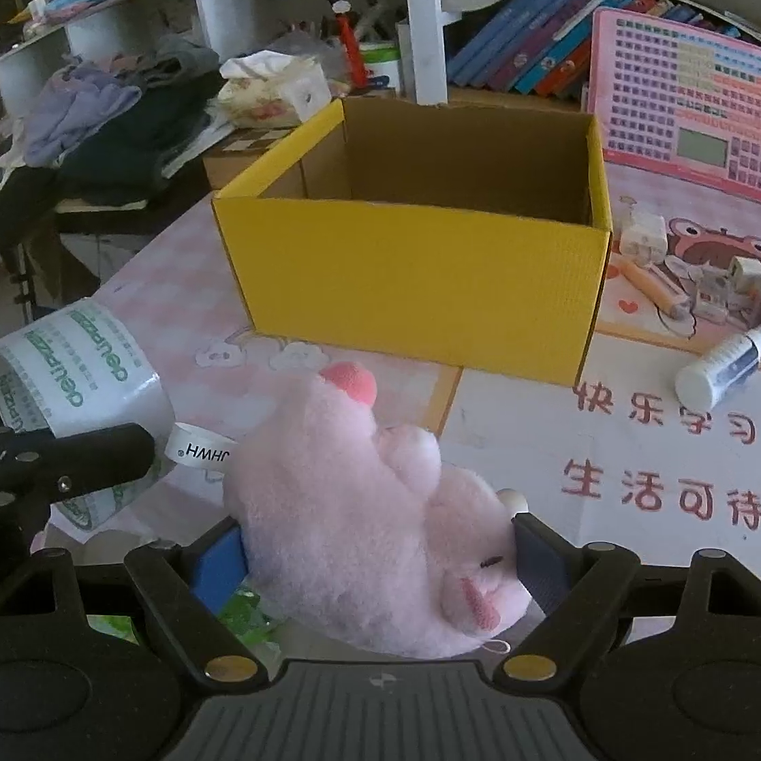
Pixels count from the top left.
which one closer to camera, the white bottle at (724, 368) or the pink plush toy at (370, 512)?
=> The pink plush toy is closer.
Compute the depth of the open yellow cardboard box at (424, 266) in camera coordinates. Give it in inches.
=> It's 11.1 in away.
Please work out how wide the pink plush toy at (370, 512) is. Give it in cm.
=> Looks like 5.7 cm.
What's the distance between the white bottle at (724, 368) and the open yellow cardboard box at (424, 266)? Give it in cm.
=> Looks like 20.6 cm.
